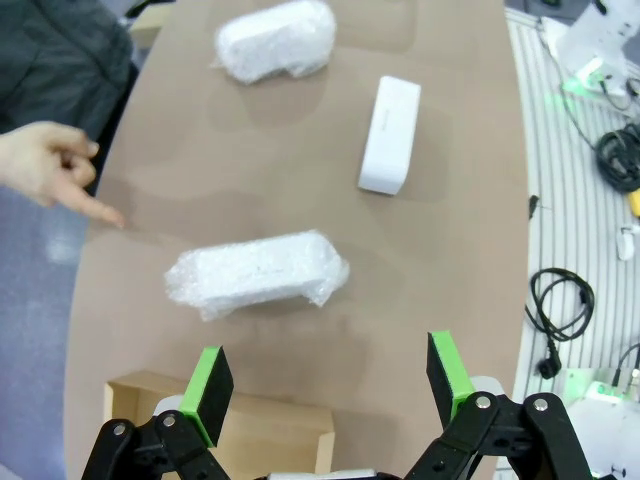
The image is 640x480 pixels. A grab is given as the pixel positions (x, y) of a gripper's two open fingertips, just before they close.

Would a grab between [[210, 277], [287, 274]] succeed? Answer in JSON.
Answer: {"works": false, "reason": "too_narrow"}

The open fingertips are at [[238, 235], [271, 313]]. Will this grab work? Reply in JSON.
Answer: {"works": true}

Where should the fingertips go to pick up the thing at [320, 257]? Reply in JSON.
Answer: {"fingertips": [[253, 236], [253, 315]]}

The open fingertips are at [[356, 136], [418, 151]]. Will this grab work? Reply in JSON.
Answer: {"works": true}

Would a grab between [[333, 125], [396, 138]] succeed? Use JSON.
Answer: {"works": false, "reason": "finger_hits_object"}

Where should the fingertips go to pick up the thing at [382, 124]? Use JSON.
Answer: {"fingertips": [[361, 128], [417, 141]]}

